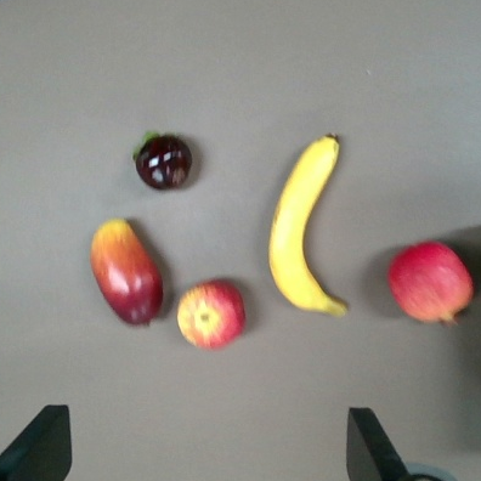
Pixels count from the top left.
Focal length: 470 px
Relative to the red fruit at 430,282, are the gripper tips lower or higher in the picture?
lower
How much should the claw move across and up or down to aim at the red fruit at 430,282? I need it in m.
right by 0.191 and up by 0.011
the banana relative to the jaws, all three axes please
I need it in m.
right by 0.066, up by 0.010 and forward by 0.329
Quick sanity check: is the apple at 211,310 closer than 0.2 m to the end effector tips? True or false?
false
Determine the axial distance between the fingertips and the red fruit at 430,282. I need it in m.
0.280
